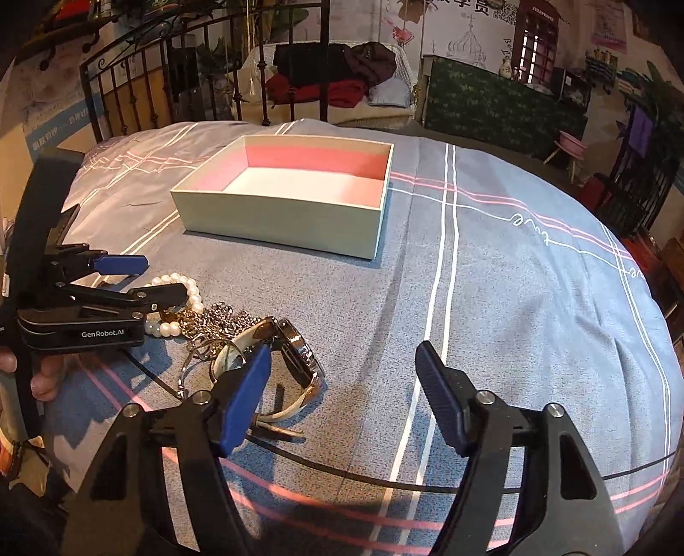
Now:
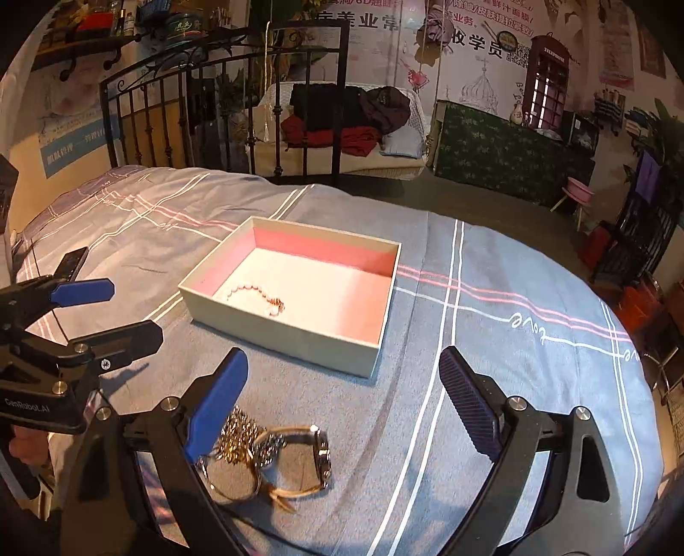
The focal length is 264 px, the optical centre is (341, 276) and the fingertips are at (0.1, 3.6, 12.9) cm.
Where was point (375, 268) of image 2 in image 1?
[369, 173]
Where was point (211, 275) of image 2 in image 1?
[205, 183]
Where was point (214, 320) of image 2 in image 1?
[207, 223]
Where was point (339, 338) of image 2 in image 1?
[338, 204]
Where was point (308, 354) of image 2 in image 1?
[306, 238]
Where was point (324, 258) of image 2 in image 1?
[318, 168]
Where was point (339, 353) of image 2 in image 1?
[339, 229]
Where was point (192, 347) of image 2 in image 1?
[186, 252]
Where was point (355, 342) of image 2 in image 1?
[356, 207]
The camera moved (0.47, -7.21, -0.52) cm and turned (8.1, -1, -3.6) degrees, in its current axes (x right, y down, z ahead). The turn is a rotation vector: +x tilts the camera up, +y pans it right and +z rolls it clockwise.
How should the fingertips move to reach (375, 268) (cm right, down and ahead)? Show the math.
Match in image 1: (369, 173)
Lens distortion: too large to triangulate
Depth ≈ 32.8 cm
Right of the camera = (x - centre x) × depth / focal length = (375 - 341) × 32.8 / 264 = 4.2 cm
Down from the camera = (y - centre y) × depth / focal length = (268 - 276) × 32.8 / 264 = -1.0 cm
From the fingertips = (right, down, depth) - fingertips = (4.2, -1.0, 32.8) - (0.1, 3.6, 12.9) = (4.1, -4.6, 19.9) cm
Between the fingers? no
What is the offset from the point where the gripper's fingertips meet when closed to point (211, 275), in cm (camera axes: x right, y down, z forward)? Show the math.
Match in image 1: (205, 183)
Lens distortion: too large to triangulate
Depth ≈ 27.6 cm
Right of the camera ≈ -14.8 cm
Down from the camera ≈ -0.1 cm
From the fingertips = (right, down, depth) - fingertips = (-14.8, -0.1, 27.6) - (0.1, 3.6, 12.9) = (-14.9, -3.7, 14.7) cm
Between the fingers? no
